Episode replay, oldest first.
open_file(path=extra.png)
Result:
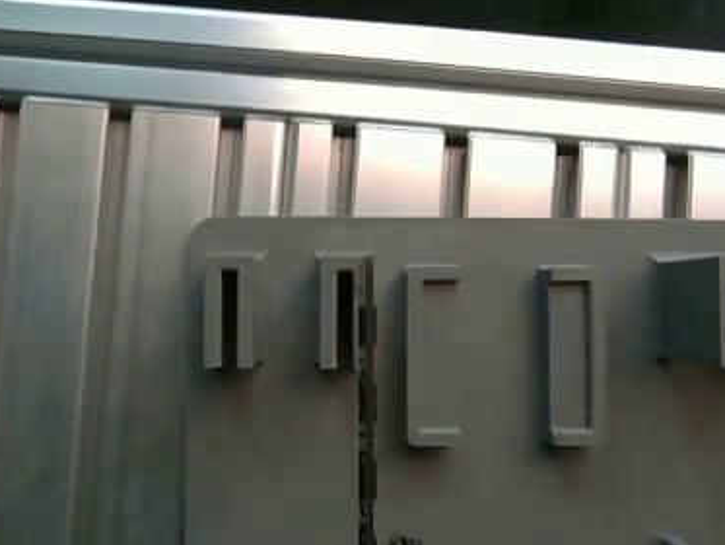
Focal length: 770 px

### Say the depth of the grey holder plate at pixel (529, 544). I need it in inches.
10.3

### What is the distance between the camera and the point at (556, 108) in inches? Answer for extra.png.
10.8

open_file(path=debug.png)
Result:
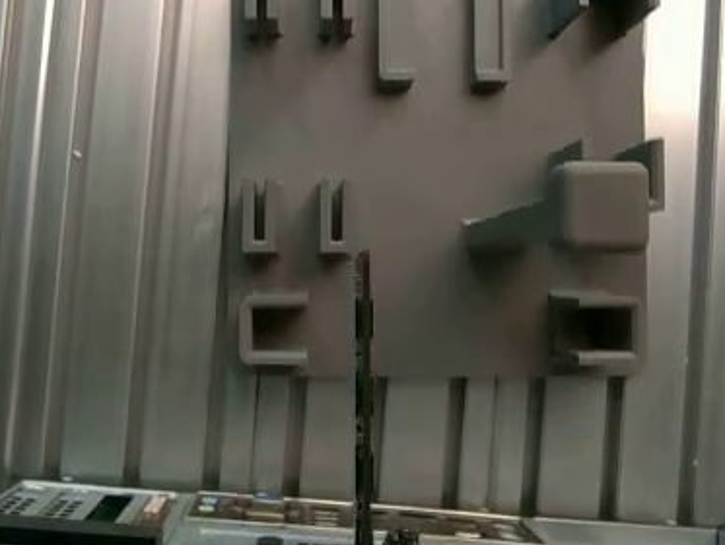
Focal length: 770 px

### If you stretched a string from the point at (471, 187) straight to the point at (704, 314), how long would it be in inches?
5.3

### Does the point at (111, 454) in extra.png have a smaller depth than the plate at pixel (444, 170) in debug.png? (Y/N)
Y

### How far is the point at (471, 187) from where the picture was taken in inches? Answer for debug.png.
15.0

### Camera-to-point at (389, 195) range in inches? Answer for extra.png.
10.6

